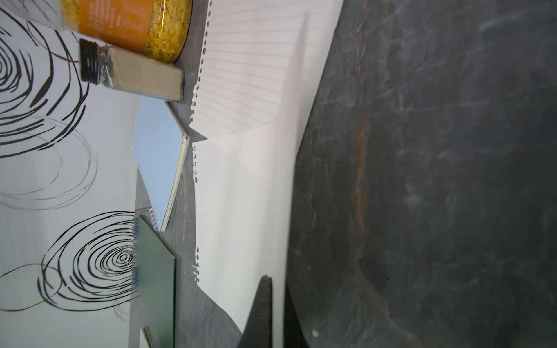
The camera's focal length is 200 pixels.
Work out how far the surface at 355,333 is from the camera's viewpoint. In centimetres, please. No need to be exact. Digits only.
=> 11
Find the distance between the surface at 53,118 and the camera. In centimetres, please. No need to be exact. Digits only.
=> 42
What's the camera's distance to the surface at 340,92, in centimetres? No need to be exact. Digits only.
=> 11
distance from camera to the surface at 349,257, in centimetres? No need to be exact. Digits only.
=> 11
Give me the depth of the surface at 431,301. In centimetres, please. No need to be exact. Digits only.
=> 9
